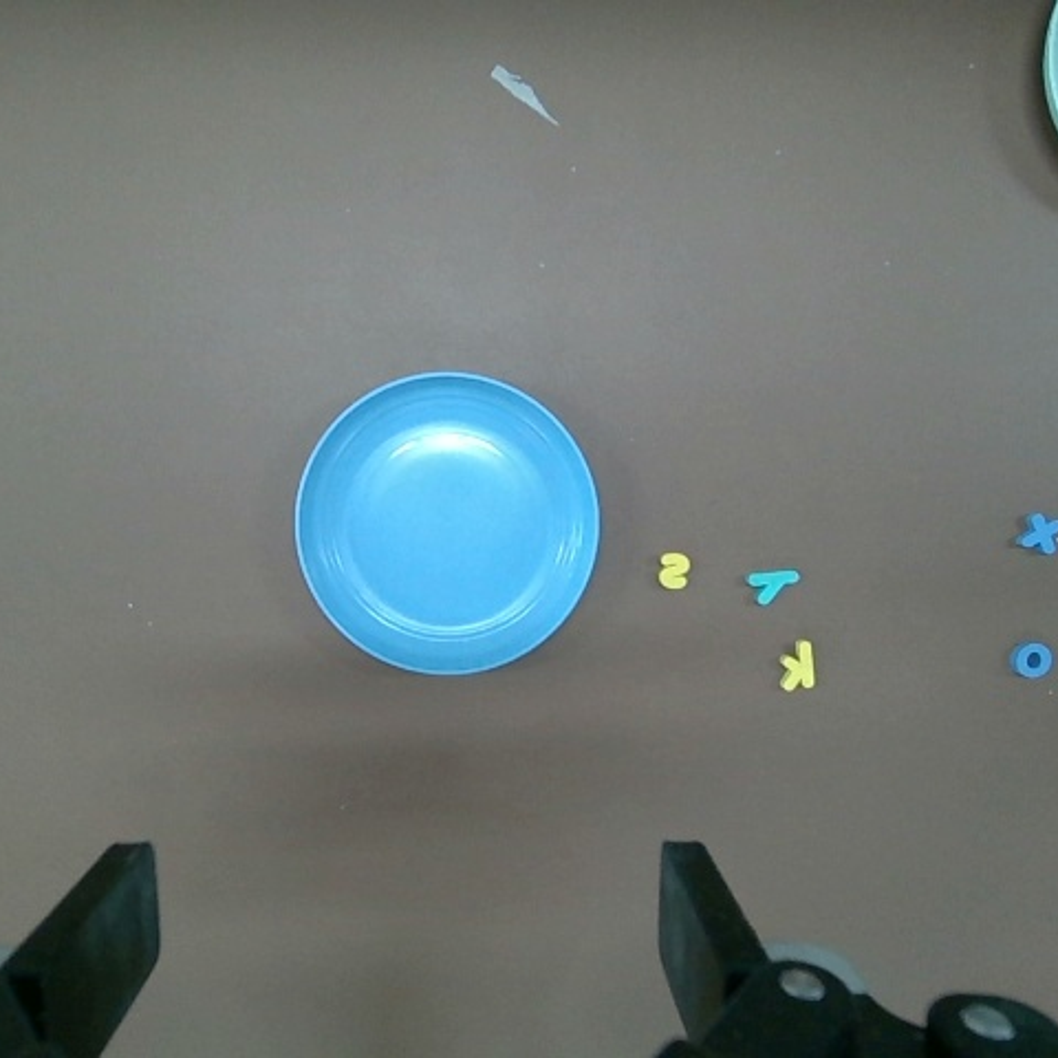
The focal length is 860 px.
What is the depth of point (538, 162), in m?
0.561
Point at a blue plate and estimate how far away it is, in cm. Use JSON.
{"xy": [446, 497], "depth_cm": 57.2}
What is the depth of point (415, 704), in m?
0.592
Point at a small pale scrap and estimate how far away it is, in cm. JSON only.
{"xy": [505, 76], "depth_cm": 55.6}
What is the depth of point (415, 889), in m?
0.604
